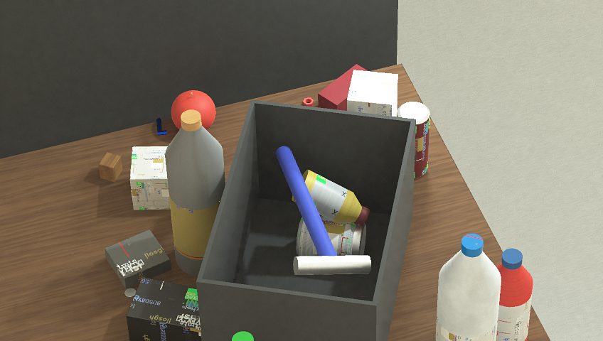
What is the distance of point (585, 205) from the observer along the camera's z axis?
4.071m

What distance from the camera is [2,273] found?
2.947m

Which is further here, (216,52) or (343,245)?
(216,52)

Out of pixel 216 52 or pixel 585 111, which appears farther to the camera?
pixel 585 111

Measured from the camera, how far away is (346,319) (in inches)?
103.66

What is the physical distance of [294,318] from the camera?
2.654 meters

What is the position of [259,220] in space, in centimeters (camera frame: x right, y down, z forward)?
(-6.9, 8.1, 301.0)

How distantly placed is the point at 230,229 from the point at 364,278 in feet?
0.813

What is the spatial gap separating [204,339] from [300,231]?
0.272 m

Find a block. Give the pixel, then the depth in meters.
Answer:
(110, 167), 3.057 meters

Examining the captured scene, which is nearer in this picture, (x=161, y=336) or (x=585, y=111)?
(x=161, y=336)

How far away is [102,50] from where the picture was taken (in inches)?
122.03

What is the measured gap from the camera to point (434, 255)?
295.4cm

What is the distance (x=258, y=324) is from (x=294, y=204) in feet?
1.293

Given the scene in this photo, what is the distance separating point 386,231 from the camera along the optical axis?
2.987 m

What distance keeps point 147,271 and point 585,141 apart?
1584 millimetres

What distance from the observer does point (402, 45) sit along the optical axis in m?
4.446

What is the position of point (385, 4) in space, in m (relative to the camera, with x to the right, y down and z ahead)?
(0.147, -0.290, 3.231)
